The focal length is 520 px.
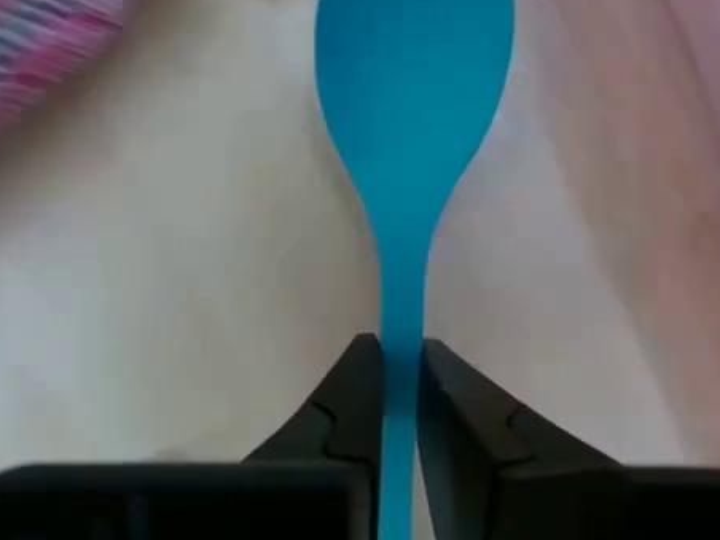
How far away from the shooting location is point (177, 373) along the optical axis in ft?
0.41

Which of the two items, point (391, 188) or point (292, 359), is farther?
point (292, 359)

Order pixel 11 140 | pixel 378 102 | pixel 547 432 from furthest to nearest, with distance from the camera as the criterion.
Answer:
pixel 11 140 > pixel 378 102 > pixel 547 432

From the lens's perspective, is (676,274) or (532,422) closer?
(532,422)

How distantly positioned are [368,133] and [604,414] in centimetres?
8.7

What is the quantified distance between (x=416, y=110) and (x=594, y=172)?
4.9 centimetres

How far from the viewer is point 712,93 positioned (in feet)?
0.38

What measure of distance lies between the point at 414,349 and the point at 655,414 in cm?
6.6

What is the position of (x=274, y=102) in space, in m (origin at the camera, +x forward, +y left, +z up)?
(0.117, 0.019, 0.038)

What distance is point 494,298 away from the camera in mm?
121

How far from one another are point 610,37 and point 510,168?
0.04 metres

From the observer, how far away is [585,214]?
11.9 centimetres

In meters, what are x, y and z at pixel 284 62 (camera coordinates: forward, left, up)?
(0.116, 0.017, 0.046)

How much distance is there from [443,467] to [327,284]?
55mm

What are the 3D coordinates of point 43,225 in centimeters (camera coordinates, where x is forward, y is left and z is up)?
(12.0, 7.4, 1.0)

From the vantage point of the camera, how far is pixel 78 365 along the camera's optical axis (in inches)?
4.89

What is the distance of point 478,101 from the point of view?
0.10 meters

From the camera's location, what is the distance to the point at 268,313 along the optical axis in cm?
12.2

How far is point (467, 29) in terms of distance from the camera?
3.57 inches

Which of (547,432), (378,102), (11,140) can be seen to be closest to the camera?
(547,432)

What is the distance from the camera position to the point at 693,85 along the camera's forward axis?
116 mm

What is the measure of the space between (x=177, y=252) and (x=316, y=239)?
0.03m

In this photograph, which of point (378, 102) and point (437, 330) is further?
point (437, 330)
